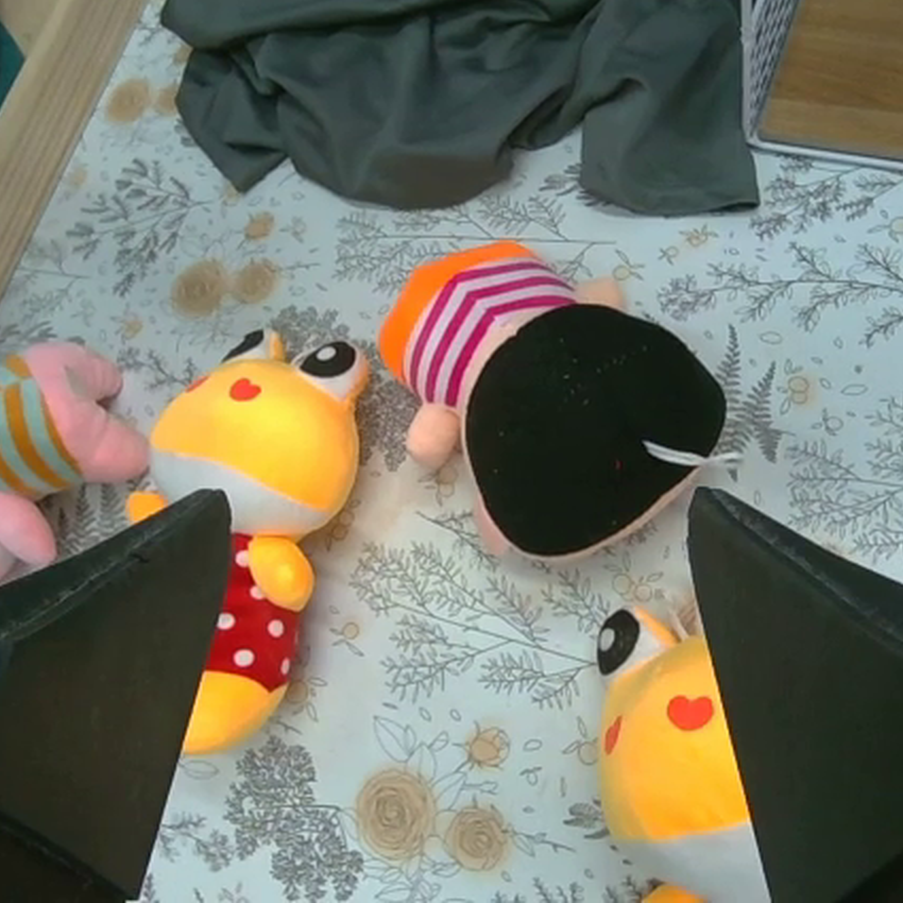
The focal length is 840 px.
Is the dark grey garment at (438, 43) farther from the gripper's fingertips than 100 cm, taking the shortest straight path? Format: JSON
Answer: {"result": false}
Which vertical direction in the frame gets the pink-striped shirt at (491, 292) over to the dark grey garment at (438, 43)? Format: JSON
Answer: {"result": "up"}
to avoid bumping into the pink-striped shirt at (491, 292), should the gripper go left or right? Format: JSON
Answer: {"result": "left"}
